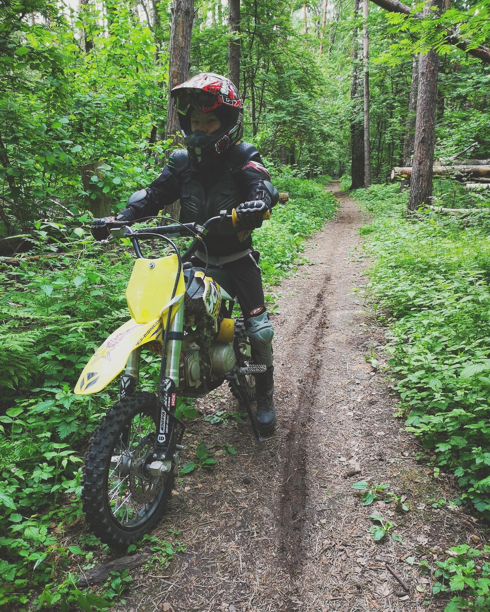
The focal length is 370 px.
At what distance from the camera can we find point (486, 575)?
1933 mm

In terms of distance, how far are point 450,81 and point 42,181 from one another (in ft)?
50.2

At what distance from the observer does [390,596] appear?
2.01 metres

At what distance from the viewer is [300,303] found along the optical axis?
22.3 feet

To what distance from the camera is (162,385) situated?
7.22 ft

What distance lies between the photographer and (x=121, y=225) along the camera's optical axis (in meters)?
2.53

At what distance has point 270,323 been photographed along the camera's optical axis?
335 cm

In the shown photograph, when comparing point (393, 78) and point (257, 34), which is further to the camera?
point (393, 78)

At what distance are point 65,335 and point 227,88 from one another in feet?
8.22

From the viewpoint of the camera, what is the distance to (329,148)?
27438mm

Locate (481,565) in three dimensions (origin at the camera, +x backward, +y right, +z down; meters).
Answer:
(-2.02, 1.31, 1.44)

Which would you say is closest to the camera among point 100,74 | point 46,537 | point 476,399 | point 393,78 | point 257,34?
point 46,537

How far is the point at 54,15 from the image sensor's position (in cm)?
439

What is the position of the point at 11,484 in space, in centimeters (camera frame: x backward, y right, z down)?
(-237, -151, 116)

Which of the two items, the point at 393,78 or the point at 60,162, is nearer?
the point at 60,162

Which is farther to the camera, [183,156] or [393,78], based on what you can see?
[393,78]

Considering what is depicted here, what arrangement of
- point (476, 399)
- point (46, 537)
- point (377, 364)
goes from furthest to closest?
point (377, 364) > point (476, 399) > point (46, 537)

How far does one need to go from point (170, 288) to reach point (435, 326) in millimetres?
3253

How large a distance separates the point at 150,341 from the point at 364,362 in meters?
3.14

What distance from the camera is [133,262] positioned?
4.95 metres

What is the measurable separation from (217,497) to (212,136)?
2698mm

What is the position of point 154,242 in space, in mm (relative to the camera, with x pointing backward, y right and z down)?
(-6145, -1513, -1073)

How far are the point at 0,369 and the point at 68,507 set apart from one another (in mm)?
1179
